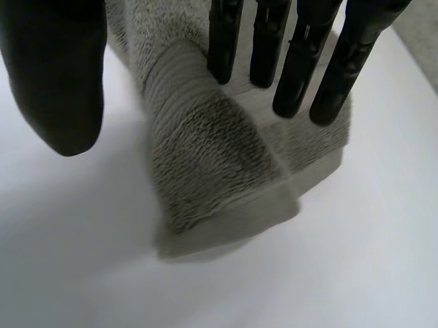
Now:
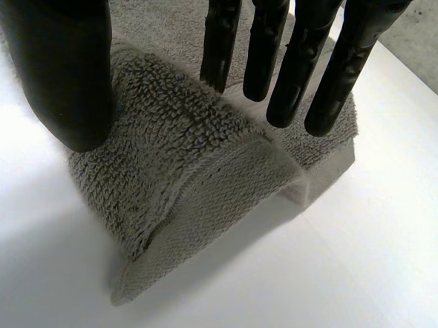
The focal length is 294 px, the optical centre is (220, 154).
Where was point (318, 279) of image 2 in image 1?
[282, 248]
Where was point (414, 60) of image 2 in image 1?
[432, 68]
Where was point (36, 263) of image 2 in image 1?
[80, 199]
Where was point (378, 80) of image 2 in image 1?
[387, 85]
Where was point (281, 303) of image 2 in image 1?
[250, 259]
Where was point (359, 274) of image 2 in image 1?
[316, 251]
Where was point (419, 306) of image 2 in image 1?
[358, 282]
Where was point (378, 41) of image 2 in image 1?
[402, 43]
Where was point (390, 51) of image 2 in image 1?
[411, 55]
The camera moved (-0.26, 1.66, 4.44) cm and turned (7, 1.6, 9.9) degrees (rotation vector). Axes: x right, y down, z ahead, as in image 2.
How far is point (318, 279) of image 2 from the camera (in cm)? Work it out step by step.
Match in image 1: (282, 248)
Lens distortion: small
With the camera's turn undone = (282, 248) rotated by (-7, -1.6, -9.9) degrees = (295, 276)
Disparity in x = 295 - 318 = -23 px
Pixels from centre = 295 - 220 = 75 px
Depth = (focal length * move right - pixels from centre * move ahead) / disparity = (294 * (-0.26) - 75 * 4.44) / (-23) = (-76.44 - 333) / (-23) = -409.44 / (-23) = 17.8 cm
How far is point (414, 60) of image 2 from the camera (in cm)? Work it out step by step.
Match in image 1: (432, 68)
Lens distortion: small
With the camera's turn undone = (432, 68) rotated by (-7, -1.6, -9.9) degrees = (399, 75)
Disparity in x = 399 - 414 = -15 px
Pixels from centre = 399 - 220 = 179 px
Depth = (focal length * move right - pixels from centre * move ahead) / disparity = (294 * (-0.26) - 179 * 4.44) / (-15) = (-76.44 - 794.76) / (-15) = -871.2 / (-15) = 58.1 cm
